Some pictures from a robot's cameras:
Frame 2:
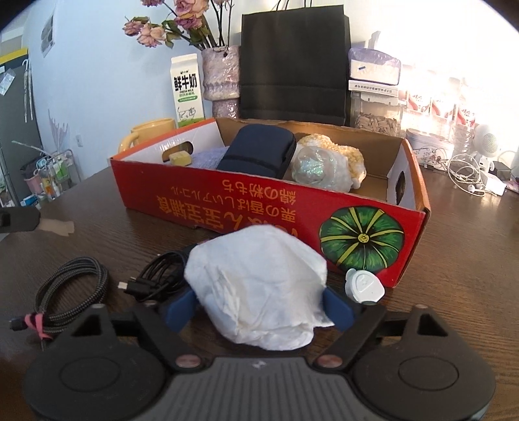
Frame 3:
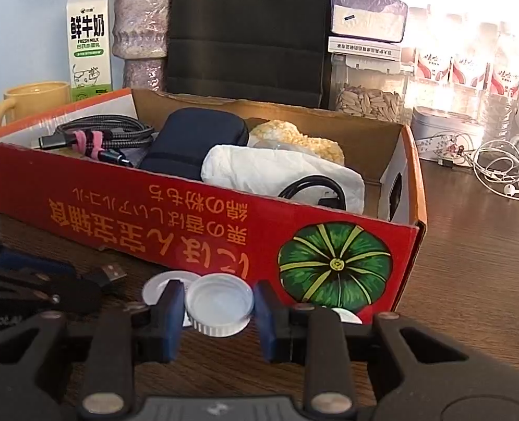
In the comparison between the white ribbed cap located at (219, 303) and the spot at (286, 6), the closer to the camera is the white ribbed cap located at (219, 303).
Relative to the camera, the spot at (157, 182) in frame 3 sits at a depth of 21 cm.
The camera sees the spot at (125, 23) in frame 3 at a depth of 57 cm.
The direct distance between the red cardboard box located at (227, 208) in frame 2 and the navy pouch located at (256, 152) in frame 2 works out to 8 cm.
